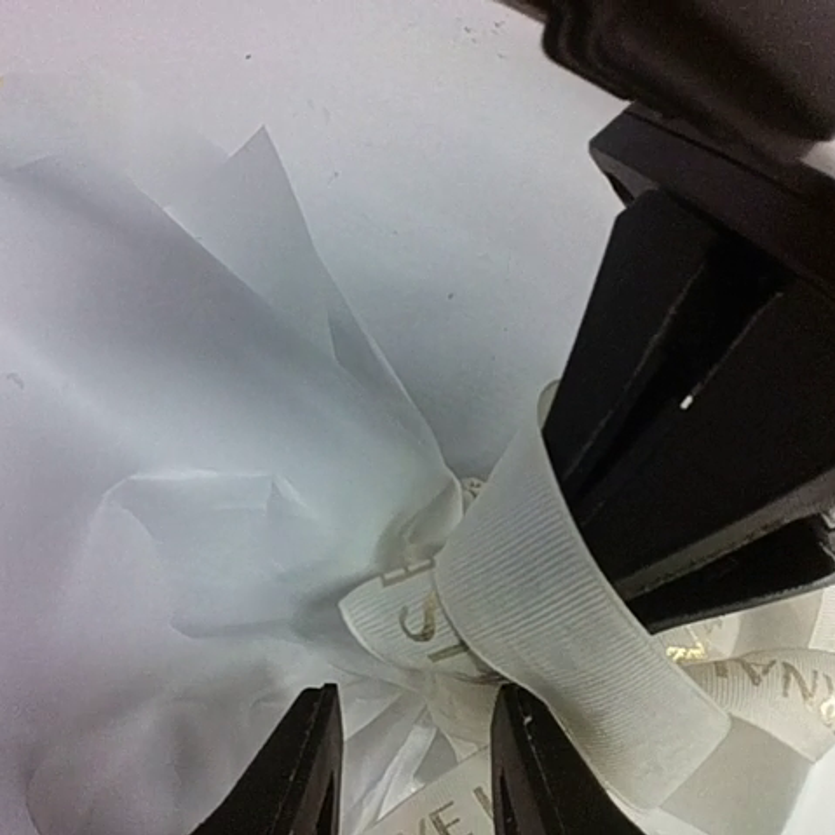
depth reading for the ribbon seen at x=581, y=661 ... 76 millimetres
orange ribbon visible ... 0
